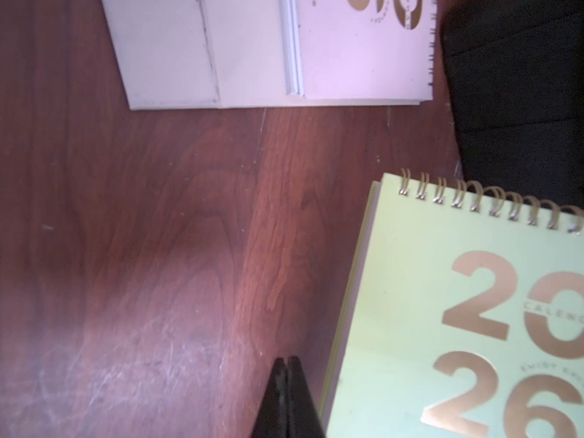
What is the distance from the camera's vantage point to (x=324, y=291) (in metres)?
0.183

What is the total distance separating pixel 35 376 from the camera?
95 millimetres

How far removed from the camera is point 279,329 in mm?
163

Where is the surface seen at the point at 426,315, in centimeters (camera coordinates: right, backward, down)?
(6.5, -11.9, 4.4)

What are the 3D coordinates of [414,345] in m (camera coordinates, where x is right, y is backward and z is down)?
(0.059, -0.119, 0.058)

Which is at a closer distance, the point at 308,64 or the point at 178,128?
the point at 178,128

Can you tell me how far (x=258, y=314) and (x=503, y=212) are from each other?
5.54 inches

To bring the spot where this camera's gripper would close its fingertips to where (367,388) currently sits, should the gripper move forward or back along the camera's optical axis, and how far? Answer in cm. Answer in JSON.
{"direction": "forward", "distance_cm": 2.2}

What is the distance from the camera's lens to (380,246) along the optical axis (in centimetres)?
11.7

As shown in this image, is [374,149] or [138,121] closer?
[138,121]

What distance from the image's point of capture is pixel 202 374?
136 mm

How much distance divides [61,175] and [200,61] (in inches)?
2.79

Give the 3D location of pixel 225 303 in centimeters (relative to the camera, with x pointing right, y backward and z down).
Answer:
(-3.8, -13.8, 4.5)

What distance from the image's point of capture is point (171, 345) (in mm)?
124

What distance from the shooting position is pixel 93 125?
94 millimetres

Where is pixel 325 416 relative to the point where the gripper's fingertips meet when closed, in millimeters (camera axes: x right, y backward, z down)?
(17, -22, 37)

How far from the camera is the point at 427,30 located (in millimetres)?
193

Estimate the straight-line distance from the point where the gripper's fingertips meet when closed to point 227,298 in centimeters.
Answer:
5.7

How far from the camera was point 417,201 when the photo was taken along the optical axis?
11.7cm

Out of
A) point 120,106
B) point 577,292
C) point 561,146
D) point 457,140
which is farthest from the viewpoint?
point 457,140

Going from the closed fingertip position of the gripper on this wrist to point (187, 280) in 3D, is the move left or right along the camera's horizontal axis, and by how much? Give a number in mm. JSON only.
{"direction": "left", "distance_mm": 52}

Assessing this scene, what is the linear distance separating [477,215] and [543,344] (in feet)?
0.222

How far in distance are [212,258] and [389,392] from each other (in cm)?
10.7

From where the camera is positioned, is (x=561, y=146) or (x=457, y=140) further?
(x=457, y=140)

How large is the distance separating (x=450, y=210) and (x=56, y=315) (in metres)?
0.177

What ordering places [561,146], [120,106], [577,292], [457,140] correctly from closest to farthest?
[120,106]
[577,292]
[561,146]
[457,140]

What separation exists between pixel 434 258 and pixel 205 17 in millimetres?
149
